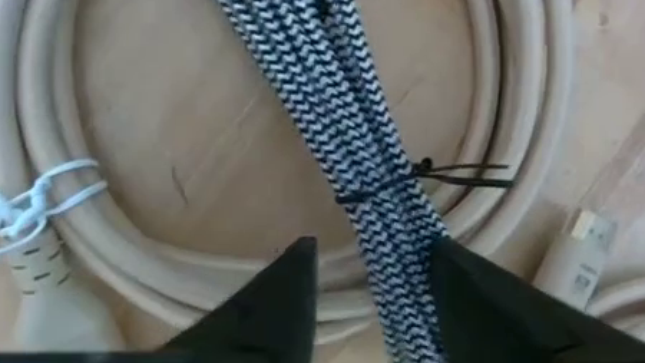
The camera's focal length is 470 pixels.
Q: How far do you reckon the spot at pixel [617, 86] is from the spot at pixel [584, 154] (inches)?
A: 1.0 in.
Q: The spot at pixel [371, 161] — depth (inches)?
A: 4.2 in.
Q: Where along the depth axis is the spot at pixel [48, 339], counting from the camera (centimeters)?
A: 11.8 cm.
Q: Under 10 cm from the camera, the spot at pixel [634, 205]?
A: Nope.
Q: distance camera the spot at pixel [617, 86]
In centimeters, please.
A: 15.0 cm.
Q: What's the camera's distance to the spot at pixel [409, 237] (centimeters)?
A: 11.0 cm.
